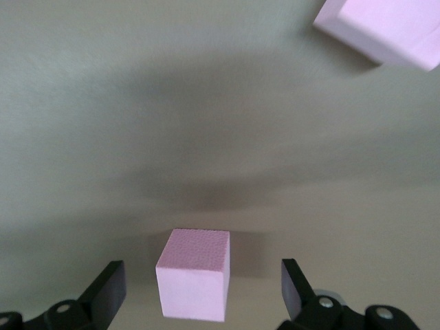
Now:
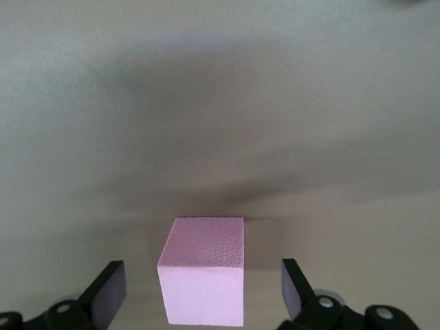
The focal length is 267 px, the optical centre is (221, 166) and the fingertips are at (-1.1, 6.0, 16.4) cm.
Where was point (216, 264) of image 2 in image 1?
[202, 268]
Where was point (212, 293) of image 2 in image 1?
[197, 291]
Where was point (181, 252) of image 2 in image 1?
[176, 257]
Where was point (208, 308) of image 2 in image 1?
[195, 303]
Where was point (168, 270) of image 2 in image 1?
[164, 271]
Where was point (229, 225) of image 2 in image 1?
[217, 237]
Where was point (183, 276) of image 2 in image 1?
[175, 276]
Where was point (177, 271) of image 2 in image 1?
[171, 272]
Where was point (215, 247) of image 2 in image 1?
[203, 255]
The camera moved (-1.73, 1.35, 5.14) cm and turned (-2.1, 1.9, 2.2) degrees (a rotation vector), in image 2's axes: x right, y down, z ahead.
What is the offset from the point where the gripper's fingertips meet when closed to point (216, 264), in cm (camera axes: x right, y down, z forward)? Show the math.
Same point in image 1: (202, 268)
Lens distortion: small
Without the rotation = (202, 268) rotated by (2.1, -1.9, -2.2) degrees = (197, 258)
Disparity in x = 197 - 216 = -19 px
Pixels from centre = 197 - 221 = -24 px
Depth = (focal length * move right - pixels from centre * move ahead) / disparity = (267 * (-1.73) - (-24) * 5.14) / (-19) = (-461.91 - (-123.36)) / (-19) = -338.55 / (-19) = 17.8 cm
Right of the camera = (x - centre x) * depth / focal length = (216 - 221) * 17.8 / 267 = -0.3 cm
Down from the camera = (y - centre y) * depth / focal length = (264 - 166) * 17.8 / 267 = 6.5 cm
From the fingertips = (right, down, depth) - fingertips = (-0.3, 6.5, 17.8) - (-1.1, 6.0, 16.4) = (0.8, 0.5, 1.4) cm
Is that point where the fingertips would close? maybe
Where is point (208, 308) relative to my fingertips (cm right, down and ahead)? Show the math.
Same point in image 1: (195, 303)
Lens distortion: small
Without the rotation = (195, 303) rotated by (2.1, -1.9, -2.2) degrees = (192, 292)
Disparity in x = 192 - 208 = -16 px
Pixels from centre = 192 - 221 = -29 px
Depth = (focal length * move right - pixels from centre * move ahead) / disparity = (267 * (-1.73) - (-29) * 5.14) / (-16) = (-461.91 - (-149.06)) / (-16) = -312.85 / (-16) = 19.6 cm
Right of the camera = (x - centre x) * depth / focal length = (208 - 221) * 19.6 / 267 = -1.0 cm
Down from the camera = (y - centre y) * depth / focal length = (308 - 166) * 19.6 / 267 = 10.4 cm
From the fingertips = (right, down, depth) - fingertips = (-1.0, 10.4, 19.6) - (-1.1, 6.0, 16.4) = (0.1, 4.4, 3.2) cm
Is that point where the fingertips would close? no
